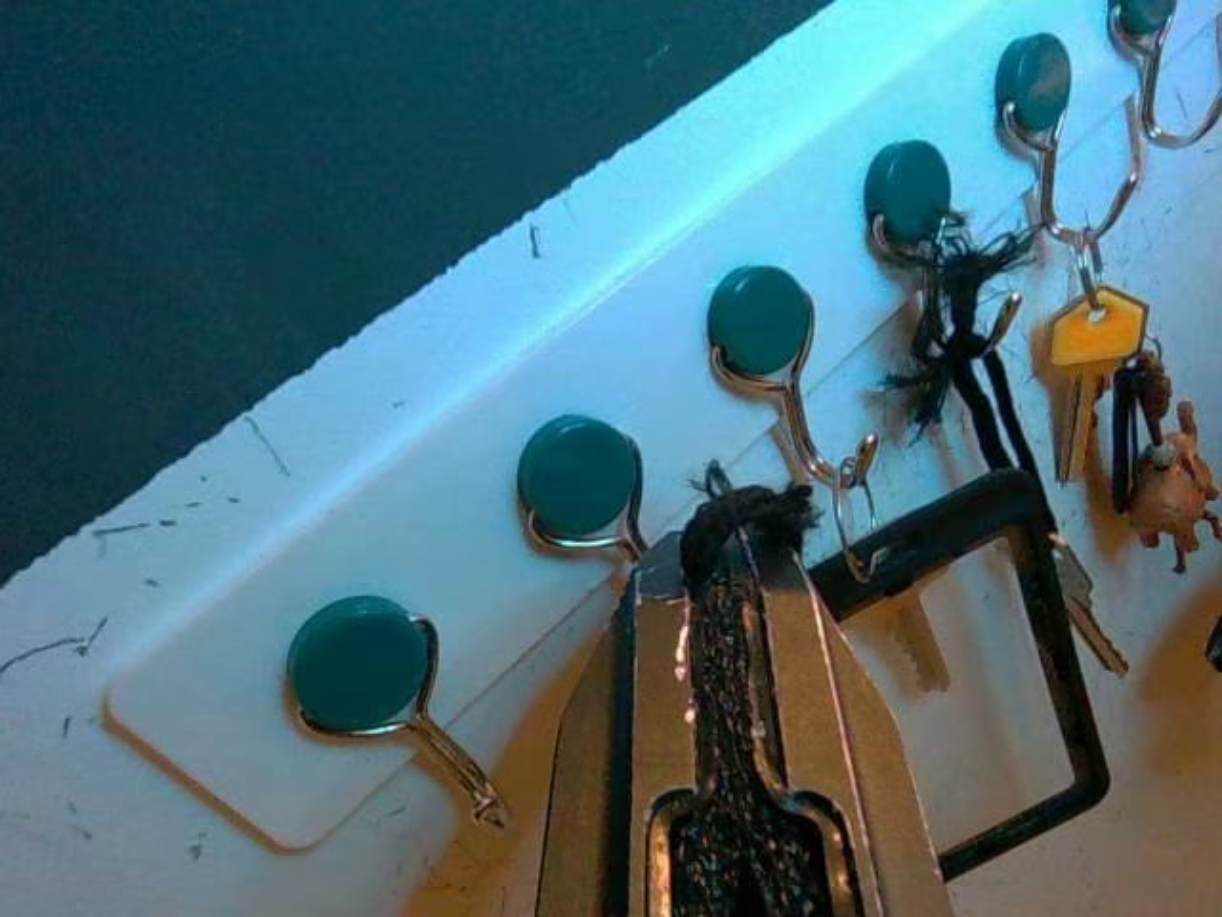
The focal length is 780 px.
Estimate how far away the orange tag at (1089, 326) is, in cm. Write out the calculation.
Real span ~ 2.0 cm
Opposite edges: (1053, 326), (1144, 326)
Span in pixels = 1144 - 1053 = 91 px
Depth = focal length * real span / span in pixels = 780 * 2.0 / 91 = 17.1 cm
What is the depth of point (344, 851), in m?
0.12
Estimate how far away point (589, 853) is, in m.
0.06
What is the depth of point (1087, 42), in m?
0.17
